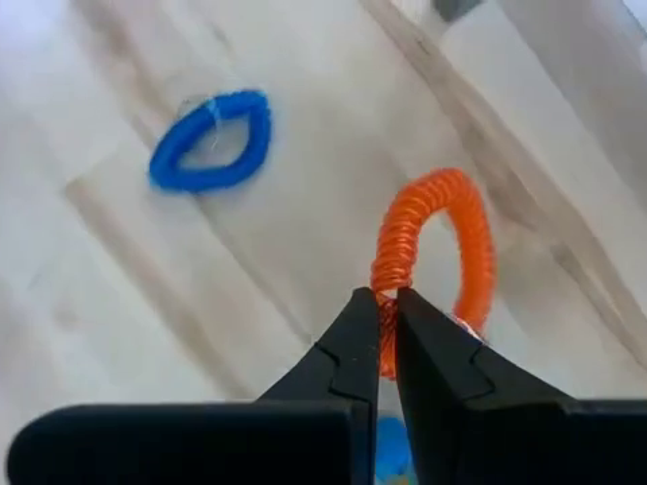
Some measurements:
From this vantage point, how far off is pixel [196, 190] in millimetres? 200 millimetres
How far away from the viewer does pixel [561, 140] sit in millimetres? 211 millimetres
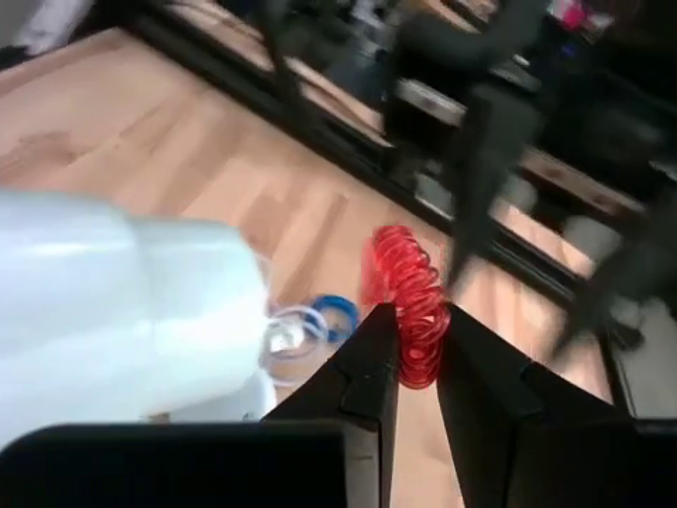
From this vantage point, how far off is pixel [61, 58] in millimetres? 453 millimetres
How far away from the viewer does pixel [9, 69] sit in millimetres? 414 millimetres
